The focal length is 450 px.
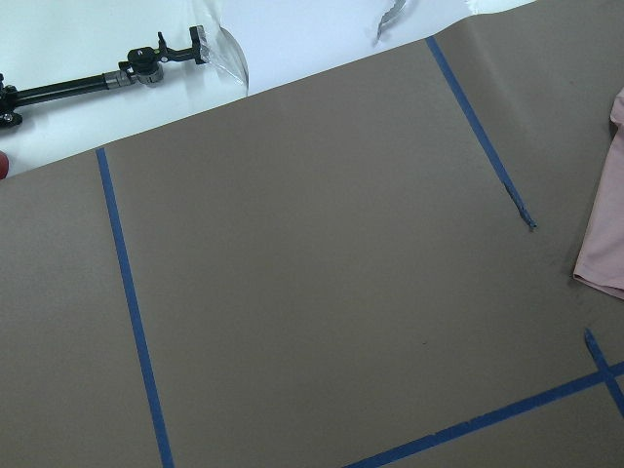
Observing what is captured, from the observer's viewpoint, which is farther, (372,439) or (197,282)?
(197,282)

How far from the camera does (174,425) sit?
0.42 metres

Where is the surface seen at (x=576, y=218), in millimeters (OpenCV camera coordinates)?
(266, -18, 457)

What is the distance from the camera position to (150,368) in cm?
43.9

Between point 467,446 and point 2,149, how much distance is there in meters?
0.69

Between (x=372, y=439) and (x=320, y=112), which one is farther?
(x=320, y=112)

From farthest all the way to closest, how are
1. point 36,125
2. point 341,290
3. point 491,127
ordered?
point 36,125, point 491,127, point 341,290

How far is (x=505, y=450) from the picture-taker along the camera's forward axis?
1.308 ft

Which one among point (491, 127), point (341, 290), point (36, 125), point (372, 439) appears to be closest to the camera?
point (372, 439)

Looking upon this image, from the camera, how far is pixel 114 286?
46.6cm

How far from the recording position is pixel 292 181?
19.24 inches

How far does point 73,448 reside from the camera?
42.1cm

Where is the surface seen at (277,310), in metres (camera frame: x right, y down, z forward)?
(-0.035, 0.073, 0.448)

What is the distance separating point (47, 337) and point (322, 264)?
0.936ft

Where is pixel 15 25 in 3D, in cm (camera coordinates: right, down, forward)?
(-45.8, -32.5, 69.3)

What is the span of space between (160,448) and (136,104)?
0.46 m

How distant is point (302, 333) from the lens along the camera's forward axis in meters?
0.44

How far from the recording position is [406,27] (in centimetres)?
65.3

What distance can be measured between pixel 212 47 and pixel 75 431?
1.714ft

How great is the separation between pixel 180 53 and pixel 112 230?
0.29 meters

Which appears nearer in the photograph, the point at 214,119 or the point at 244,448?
the point at 244,448

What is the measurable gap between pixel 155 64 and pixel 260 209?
30.2 cm

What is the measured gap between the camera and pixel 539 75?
508 mm
